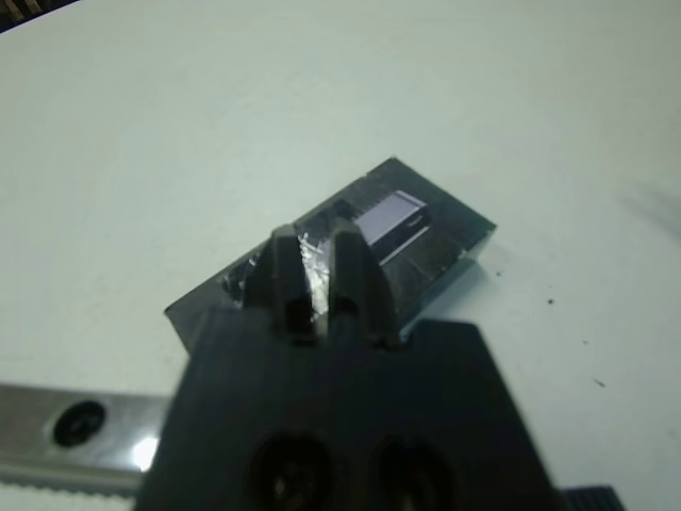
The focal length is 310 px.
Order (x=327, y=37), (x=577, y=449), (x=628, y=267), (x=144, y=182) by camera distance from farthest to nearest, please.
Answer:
(x=327, y=37)
(x=144, y=182)
(x=628, y=267)
(x=577, y=449)

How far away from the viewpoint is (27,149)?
0.183 metres

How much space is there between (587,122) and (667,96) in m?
0.069

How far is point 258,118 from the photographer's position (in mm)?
182

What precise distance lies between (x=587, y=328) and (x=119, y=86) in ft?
0.947

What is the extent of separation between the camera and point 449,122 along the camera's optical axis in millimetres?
173

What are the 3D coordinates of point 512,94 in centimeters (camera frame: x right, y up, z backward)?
(10.9, 9.5, -18.2)

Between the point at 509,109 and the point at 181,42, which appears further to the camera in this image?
the point at 181,42

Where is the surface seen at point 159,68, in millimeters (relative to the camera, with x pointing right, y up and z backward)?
(-114, 130, -215)

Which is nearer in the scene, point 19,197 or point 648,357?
point 648,357

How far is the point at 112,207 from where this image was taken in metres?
0.155

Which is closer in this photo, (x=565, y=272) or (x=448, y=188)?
(x=565, y=272)

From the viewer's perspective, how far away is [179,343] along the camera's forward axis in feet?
0.387

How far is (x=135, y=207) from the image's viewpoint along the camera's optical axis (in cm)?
15.5

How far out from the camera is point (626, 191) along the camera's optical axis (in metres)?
0.146

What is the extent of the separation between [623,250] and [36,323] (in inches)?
9.73

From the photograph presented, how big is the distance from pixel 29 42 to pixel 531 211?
40.5cm

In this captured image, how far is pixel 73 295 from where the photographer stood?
132 mm

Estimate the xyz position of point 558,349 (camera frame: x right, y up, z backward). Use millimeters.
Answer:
(85, -34, -113)

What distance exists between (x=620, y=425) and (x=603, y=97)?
0.180 m

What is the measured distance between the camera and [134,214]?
5.99 inches

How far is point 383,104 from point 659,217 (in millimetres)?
145

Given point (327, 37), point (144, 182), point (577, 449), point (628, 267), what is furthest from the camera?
point (327, 37)
